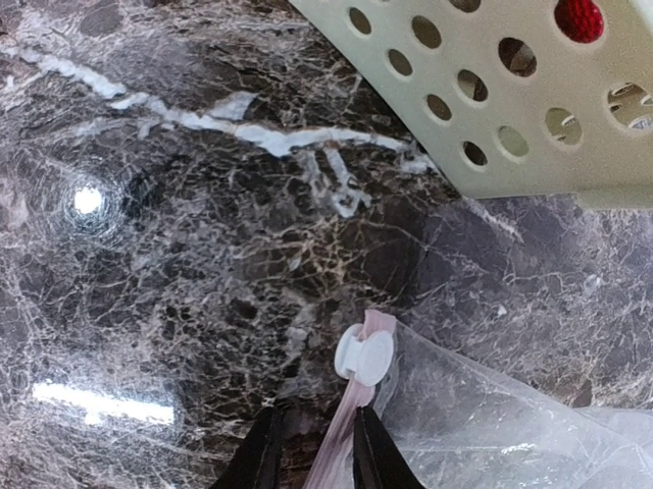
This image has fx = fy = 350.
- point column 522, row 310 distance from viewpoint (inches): 4
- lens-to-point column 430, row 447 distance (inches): 4
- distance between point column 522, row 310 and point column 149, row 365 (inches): 5
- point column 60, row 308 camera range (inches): 3
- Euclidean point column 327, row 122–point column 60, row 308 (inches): 4
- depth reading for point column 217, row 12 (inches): 4
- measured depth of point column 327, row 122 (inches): 4
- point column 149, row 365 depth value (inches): 4
